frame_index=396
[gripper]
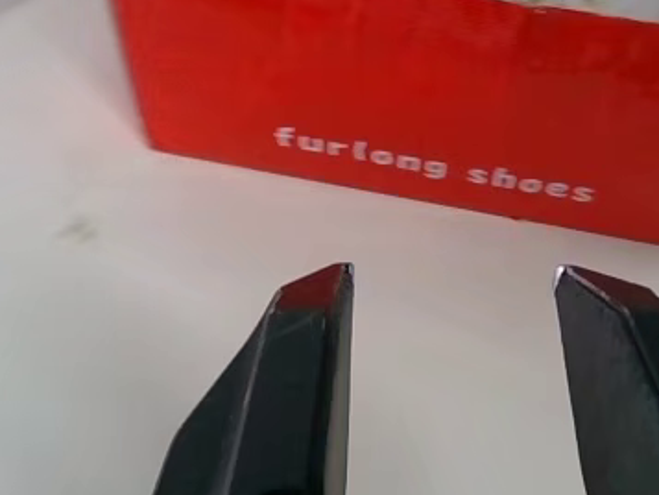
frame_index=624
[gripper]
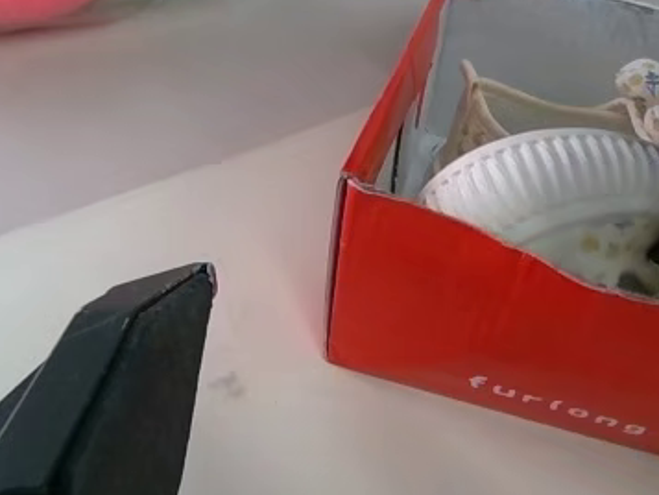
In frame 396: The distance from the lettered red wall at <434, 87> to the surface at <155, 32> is 8 cm.
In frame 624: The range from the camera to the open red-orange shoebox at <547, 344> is 20 cm.
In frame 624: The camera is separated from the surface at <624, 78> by 27 cm.
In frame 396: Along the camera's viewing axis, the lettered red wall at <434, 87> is 21 cm out.
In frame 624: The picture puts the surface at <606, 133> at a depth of 22 cm.
